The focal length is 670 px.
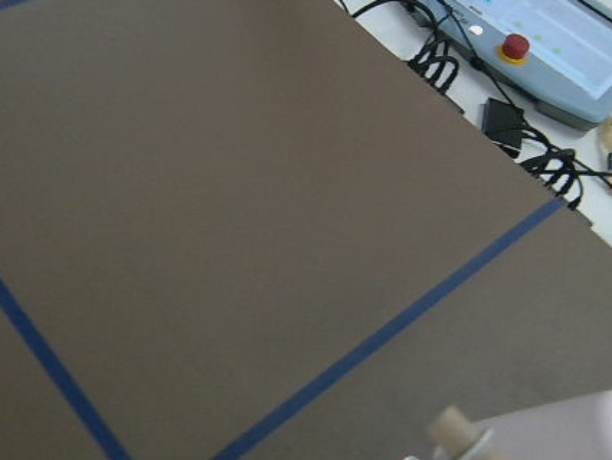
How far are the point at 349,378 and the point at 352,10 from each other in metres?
0.525

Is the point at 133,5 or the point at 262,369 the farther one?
the point at 133,5

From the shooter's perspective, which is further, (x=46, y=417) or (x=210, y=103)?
(x=210, y=103)

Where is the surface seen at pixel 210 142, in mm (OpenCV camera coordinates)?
(-73, -67, 507)

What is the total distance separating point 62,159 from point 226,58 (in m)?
0.171

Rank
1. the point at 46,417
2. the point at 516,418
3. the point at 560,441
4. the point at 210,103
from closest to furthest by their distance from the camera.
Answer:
the point at 560,441
the point at 516,418
the point at 46,417
the point at 210,103

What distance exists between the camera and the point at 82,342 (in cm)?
39.5

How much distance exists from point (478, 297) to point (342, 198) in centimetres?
12.3

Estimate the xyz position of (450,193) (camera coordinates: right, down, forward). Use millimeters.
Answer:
(114, -28, 536)

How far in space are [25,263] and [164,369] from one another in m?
0.114

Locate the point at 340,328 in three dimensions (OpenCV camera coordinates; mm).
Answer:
(23, 65, 444)

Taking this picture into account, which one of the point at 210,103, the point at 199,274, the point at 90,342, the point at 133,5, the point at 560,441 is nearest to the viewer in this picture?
the point at 560,441

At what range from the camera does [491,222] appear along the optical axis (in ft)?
1.736

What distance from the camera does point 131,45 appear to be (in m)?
0.545

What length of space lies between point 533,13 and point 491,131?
0.714 feet

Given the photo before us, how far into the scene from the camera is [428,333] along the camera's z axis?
0.458 m

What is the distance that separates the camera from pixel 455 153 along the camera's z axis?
563 mm

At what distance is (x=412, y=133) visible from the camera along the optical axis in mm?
565

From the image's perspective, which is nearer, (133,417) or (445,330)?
(133,417)

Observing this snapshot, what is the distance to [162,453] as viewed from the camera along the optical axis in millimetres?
370

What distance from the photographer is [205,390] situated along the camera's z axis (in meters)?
0.397

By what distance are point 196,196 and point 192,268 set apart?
61 millimetres

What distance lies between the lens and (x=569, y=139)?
2.514 ft
